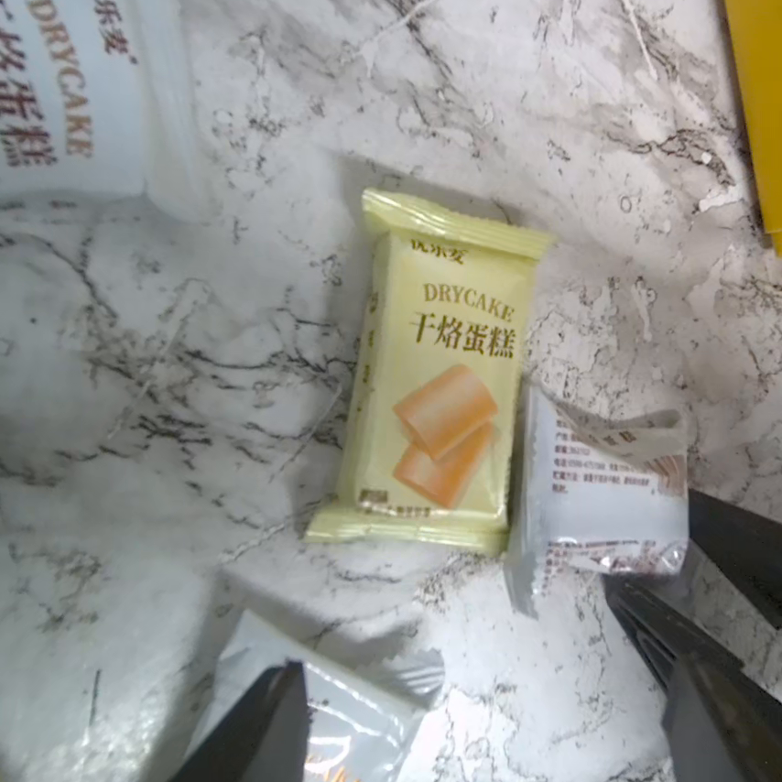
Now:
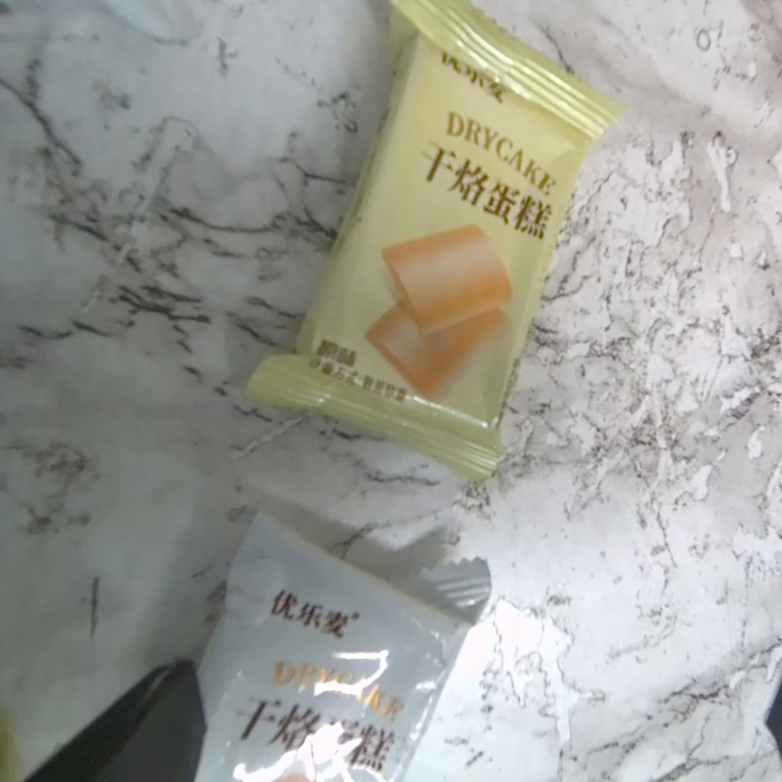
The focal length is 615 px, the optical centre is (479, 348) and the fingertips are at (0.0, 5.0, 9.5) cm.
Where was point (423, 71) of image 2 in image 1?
[400, 258]
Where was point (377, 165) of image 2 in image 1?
[378, 337]
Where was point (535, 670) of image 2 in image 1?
[483, 755]
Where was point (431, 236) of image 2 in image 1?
[428, 383]
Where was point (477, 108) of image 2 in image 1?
[445, 274]
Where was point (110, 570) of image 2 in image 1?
[111, 664]
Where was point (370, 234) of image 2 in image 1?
[382, 396]
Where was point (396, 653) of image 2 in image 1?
[359, 737]
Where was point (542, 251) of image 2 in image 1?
[513, 367]
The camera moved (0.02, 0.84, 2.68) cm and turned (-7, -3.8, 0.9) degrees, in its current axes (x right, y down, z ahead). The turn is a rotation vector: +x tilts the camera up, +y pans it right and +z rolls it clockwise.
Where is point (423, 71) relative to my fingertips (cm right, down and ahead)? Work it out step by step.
Same point in image 1: (400, 258)
Lens distortion: small, but non-square pixels can throw off triangulation
Estimated depth ≈ 11.2 cm
Right of the camera ≈ -1.0 cm
Down from the camera ≈ -4.7 cm
From the fingertips = (right, down, depth) - fingertips = (-1.0, -4.7, 11.2) - (0.0, 5.0, 9.5) = (-1.0, -9.7, 1.7) cm
Would the fingertips close on that exact spot? no
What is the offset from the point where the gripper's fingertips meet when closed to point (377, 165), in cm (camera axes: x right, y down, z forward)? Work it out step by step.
Same point in image 1: (378, 337)
Lens distortion: small, but non-square pixels can throw off triangulation
Estimated depth ≈ 11.1 cm
Right of the camera ≈ -1.8 cm
Down from the camera ≈ -3.1 cm
From the fingertips = (right, down, depth) - fingertips = (-1.8, -3.1, 11.1) - (0.0, 5.0, 9.5) = (-1.8, -8.1, 1.6) cm
Would the fingertips close on that exact spot? no
